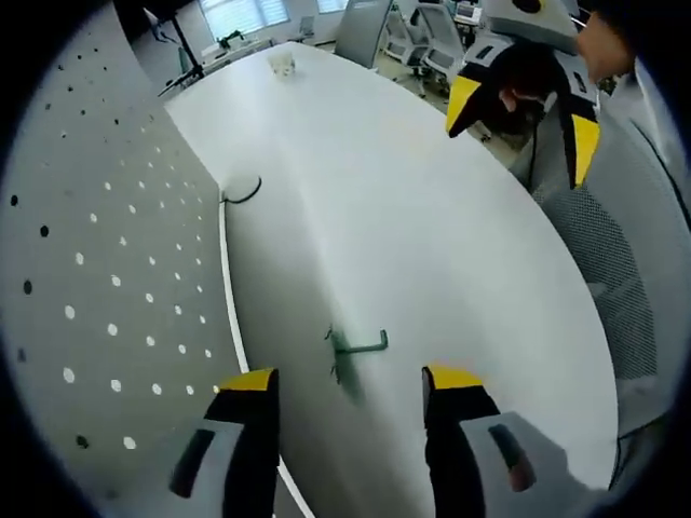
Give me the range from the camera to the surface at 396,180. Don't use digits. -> two hundred thirty-three millimetres
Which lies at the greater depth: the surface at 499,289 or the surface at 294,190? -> the surface at 294,190
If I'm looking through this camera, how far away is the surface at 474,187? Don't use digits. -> two hundred eighteen millimetres
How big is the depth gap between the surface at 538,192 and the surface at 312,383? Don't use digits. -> fifty-three millimetres
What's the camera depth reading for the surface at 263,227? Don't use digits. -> two hundred twenty-nine millimetres
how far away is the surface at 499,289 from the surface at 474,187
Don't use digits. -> one hundred nineteen millimetres
